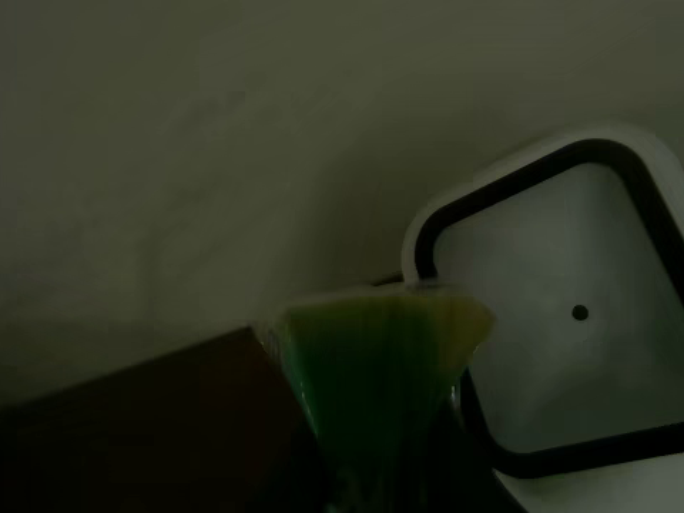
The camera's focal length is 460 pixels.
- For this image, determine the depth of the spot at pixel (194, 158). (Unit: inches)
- approximately 8 in
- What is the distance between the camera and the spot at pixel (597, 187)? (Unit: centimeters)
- approximately 13 cm
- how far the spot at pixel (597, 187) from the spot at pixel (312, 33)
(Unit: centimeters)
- approximately 11 cm
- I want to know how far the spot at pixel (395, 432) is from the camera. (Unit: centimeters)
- approximately 8 cm
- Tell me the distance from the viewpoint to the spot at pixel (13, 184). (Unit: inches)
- approximately 10 in
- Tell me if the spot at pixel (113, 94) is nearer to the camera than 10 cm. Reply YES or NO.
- NO
